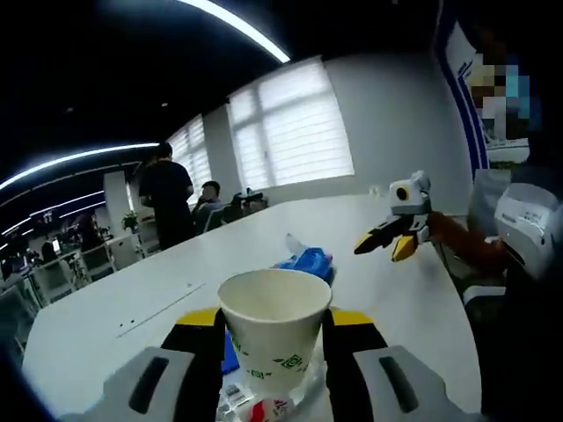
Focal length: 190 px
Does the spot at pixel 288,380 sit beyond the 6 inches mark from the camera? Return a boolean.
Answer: false
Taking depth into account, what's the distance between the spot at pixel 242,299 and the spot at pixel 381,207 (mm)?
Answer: 990 millimetres
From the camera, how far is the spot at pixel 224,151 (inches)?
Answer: 113.3 inches
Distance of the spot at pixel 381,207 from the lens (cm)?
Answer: 90.4 centimetres
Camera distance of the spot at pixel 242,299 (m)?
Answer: 0.119 metres
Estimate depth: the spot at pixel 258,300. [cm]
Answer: 12.6 centimetres
